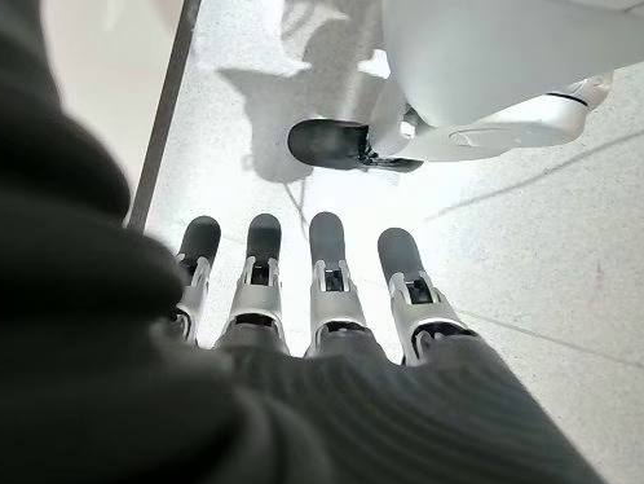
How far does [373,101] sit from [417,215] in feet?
0.527

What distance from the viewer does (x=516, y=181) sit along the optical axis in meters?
0.533

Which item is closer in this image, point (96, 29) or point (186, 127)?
point (96, 29)

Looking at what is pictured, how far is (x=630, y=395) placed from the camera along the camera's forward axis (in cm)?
55.5

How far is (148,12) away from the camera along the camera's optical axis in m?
0.361

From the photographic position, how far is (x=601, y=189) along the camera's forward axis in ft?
1.753

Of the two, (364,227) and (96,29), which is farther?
(364,227)

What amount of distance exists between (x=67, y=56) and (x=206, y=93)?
234 millimetres

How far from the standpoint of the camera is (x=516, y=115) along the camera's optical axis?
22.2 centimetres

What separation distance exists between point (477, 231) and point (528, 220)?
0.061 m

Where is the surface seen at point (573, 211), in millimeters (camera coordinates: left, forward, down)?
(-311, 537, -39)

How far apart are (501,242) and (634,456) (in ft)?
1.068

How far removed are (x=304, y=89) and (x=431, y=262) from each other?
0.285 meters

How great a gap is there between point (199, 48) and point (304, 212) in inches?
10.47

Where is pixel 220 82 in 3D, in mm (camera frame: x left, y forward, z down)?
(138, 505, -219)

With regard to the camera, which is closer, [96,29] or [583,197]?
[96,29]

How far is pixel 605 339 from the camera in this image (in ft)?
1.803

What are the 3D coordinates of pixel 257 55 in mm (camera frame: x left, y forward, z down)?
(86, 503, -252)

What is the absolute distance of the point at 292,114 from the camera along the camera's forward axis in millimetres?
515

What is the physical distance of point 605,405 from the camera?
556 mm

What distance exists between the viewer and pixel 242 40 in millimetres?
500
